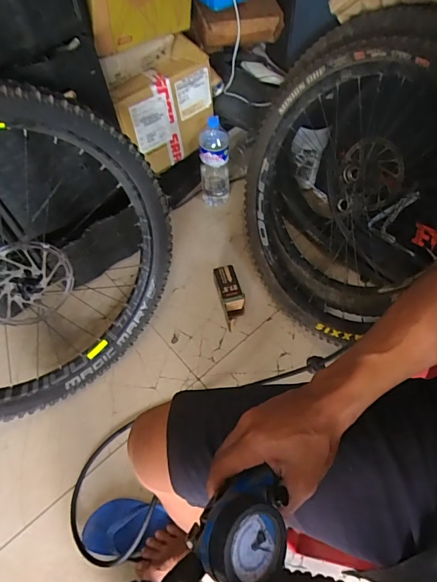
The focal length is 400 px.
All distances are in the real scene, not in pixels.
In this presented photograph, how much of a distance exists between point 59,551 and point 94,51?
3.348ft

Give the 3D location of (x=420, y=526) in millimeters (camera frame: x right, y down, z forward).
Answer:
(202, 235, 405)

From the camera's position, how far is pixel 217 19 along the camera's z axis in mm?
1034

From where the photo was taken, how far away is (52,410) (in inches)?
39.43

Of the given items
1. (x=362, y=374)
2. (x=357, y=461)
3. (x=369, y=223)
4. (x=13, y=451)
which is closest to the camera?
(x=362, y=374)

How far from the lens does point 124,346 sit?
3.409ft

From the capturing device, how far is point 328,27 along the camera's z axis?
94.3cm

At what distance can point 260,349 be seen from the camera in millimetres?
1077

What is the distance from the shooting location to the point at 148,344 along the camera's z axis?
42.68 inches

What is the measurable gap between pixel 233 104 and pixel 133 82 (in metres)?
0.304

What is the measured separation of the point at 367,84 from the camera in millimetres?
925

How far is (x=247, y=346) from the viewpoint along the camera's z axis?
1081 millimetres

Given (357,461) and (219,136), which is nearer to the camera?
(357,461)

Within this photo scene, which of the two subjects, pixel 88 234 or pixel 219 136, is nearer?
pixel 88 234

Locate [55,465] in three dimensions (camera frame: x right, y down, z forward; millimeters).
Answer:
(-370, 396, 946)

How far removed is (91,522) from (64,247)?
2.053 ft

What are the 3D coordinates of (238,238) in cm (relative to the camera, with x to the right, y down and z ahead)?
(6.4, -16.8, 126.8)

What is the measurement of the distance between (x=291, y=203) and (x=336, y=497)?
0.914 metres

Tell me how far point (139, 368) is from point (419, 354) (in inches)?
30.74

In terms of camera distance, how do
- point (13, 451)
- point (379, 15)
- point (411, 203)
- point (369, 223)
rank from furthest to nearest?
point (369, 223), point (411, 203), point (13, 451), point (379, 15)

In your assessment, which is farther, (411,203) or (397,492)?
(411,203)

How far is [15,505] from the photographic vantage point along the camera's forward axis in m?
0.908

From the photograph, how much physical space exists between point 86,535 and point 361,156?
3.467 feet
